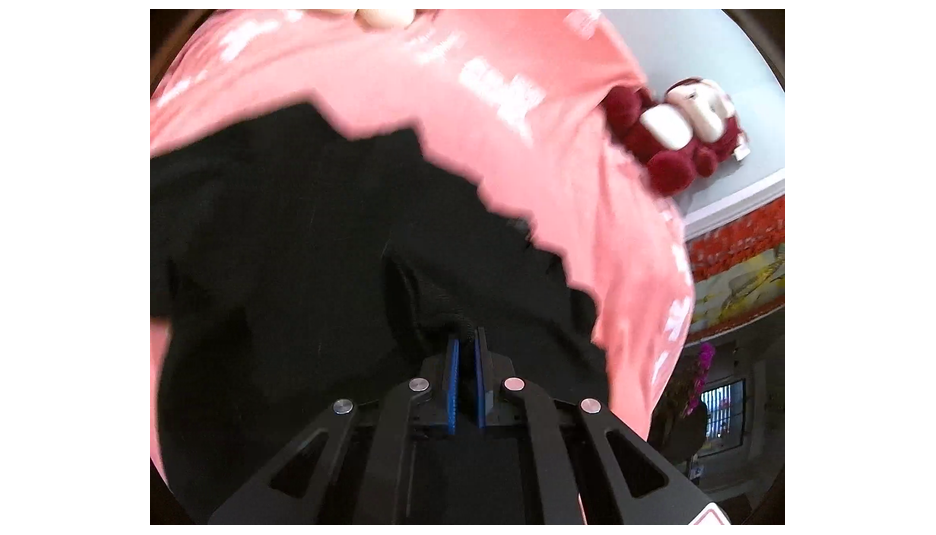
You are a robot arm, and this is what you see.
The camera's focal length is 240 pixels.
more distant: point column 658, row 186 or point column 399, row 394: point column 658, row 186
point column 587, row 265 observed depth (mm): 474
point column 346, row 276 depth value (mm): 123
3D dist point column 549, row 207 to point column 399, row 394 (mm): 387
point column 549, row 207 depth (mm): 389
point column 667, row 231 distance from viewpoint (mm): 488
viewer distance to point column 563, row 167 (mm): 540
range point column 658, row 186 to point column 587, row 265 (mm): 407
